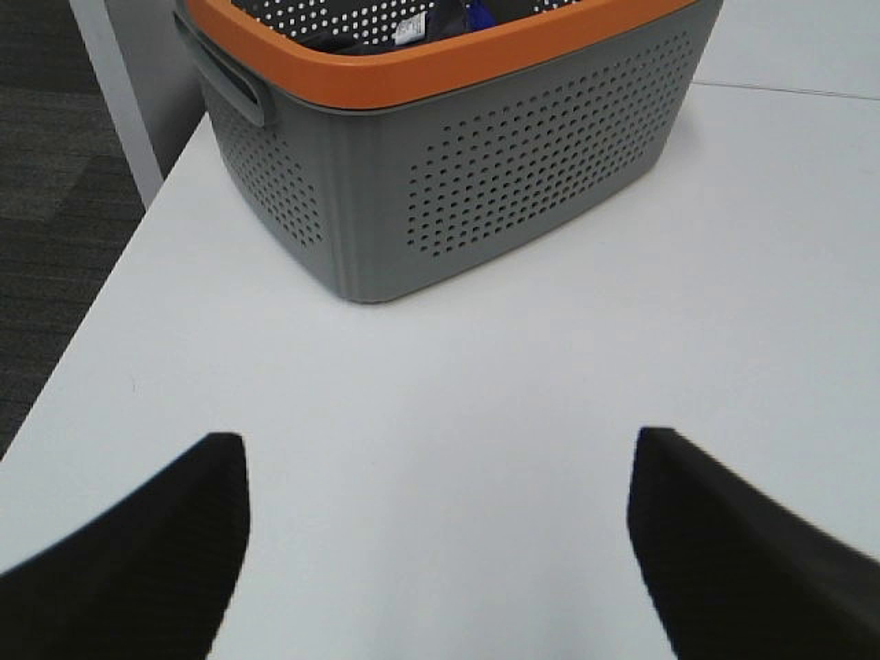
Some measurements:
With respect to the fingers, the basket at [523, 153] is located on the right.
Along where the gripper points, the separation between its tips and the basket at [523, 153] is 34 cm.
